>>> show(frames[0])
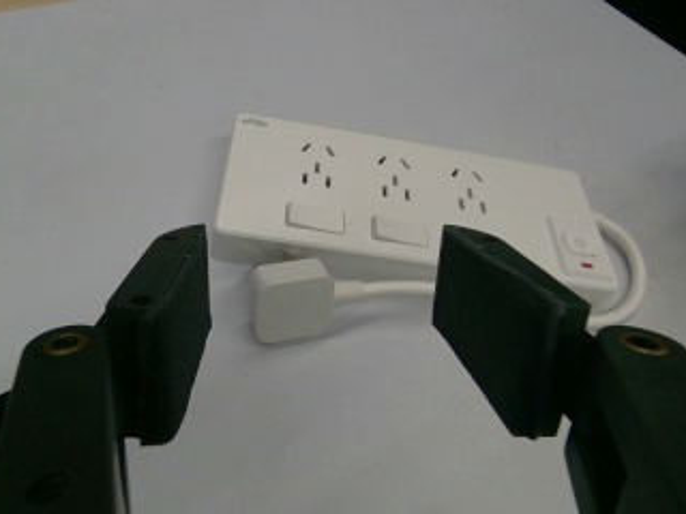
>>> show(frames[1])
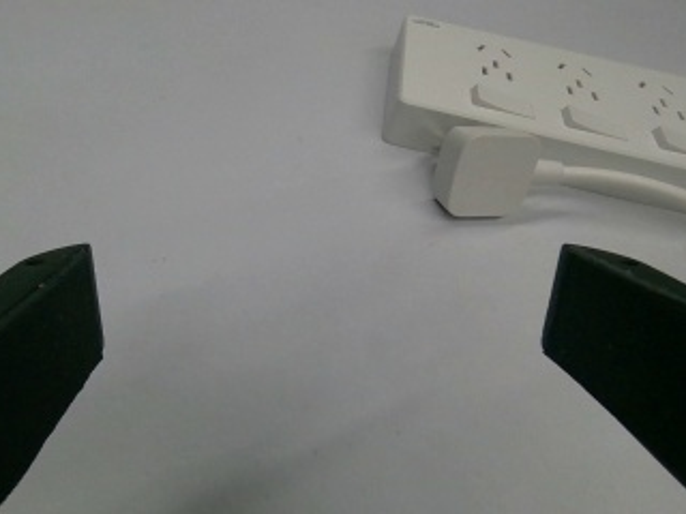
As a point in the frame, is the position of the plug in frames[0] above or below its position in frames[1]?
below
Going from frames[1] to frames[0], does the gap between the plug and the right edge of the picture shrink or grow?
grow
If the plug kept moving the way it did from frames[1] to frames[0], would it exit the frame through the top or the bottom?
the bottom
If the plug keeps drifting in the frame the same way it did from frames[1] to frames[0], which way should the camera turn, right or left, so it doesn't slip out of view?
left
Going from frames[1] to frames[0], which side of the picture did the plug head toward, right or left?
left
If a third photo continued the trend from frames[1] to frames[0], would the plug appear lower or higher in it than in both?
lower
